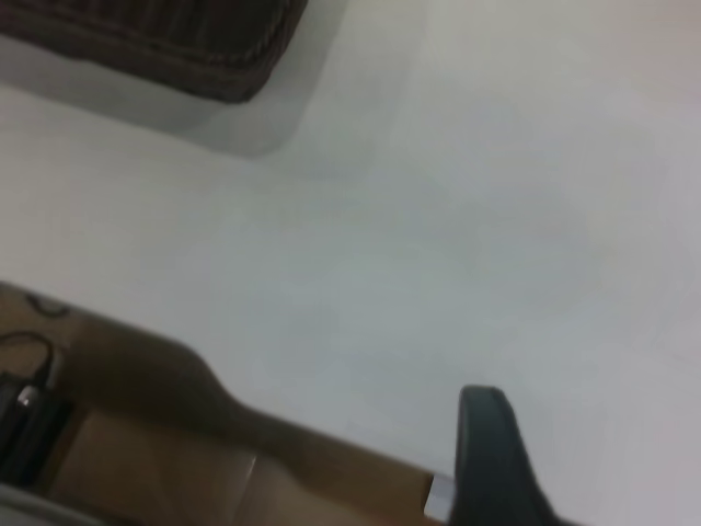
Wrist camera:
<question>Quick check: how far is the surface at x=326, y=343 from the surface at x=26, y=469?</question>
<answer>About 112.1 centimetres.</answer>
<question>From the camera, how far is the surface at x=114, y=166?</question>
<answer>About 48.5 centimetres.</answer>
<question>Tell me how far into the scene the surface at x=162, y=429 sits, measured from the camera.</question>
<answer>About 140.2 centimetres.</answer>
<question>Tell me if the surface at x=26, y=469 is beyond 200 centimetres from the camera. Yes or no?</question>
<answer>No.</answer>
